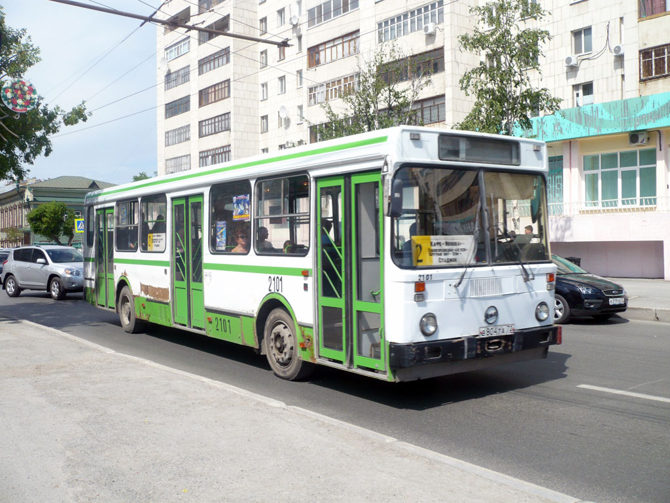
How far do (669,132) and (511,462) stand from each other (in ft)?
80.0

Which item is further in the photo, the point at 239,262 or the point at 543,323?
the point at 239,262

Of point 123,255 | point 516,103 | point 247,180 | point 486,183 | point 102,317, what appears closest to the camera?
point 486,183

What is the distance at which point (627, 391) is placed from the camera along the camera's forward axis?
7.63 metres

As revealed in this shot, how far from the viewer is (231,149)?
48.0 meters

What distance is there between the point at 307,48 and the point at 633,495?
40208mm

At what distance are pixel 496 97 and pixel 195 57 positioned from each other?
37.4 metres

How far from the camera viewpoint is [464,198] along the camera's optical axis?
279 inches

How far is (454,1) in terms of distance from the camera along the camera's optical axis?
104ft

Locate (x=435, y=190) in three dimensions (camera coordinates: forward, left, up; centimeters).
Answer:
(688, -101, 61)

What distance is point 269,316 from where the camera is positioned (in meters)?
8.73

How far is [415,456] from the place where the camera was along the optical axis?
5113 millimetres

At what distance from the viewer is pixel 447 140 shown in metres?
7.03

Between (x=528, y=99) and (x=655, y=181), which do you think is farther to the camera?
(x=655, y=181)

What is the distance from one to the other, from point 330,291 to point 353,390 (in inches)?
52.1

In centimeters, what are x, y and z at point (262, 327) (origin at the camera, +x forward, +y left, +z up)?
(895, 95, -99)

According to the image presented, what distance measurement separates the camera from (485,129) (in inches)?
760

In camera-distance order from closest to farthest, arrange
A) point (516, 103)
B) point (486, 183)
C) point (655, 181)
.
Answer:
point (486, 183)
point (516, 103)
point (655, 181)

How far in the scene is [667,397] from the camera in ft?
23.9

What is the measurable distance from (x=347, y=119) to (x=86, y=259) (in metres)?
13.1

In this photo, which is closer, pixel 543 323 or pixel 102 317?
pixel 543 323

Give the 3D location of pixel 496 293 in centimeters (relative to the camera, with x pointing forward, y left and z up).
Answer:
(728, -172, -44)

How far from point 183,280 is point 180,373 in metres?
2.84
